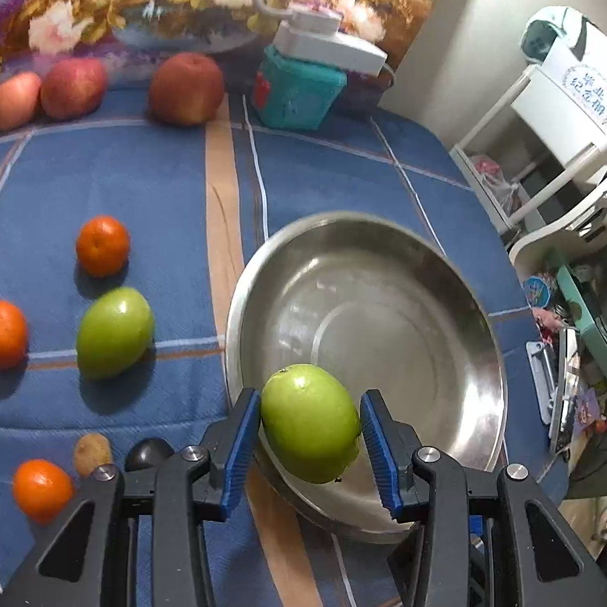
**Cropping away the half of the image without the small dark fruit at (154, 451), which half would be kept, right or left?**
Left.

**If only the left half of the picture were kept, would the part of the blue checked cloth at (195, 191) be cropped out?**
No.

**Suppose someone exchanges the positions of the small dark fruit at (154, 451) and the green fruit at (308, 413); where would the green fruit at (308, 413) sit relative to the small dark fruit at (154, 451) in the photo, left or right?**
Left.

